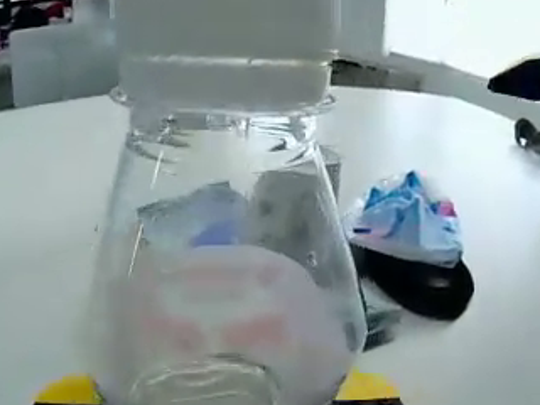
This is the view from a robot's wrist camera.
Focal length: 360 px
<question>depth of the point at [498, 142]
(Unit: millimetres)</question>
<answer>880 millimetres</answer>
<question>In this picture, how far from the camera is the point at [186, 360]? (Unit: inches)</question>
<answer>2.2 inches</answer>
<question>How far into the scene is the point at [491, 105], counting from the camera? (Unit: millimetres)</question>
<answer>2034 millimetres</answer>
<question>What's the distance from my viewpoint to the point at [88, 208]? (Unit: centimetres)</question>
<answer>32.5 centimetres</answer>
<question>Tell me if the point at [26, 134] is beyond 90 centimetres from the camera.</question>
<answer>no</answer>
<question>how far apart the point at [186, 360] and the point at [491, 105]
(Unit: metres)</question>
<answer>2.607 metres</answer>
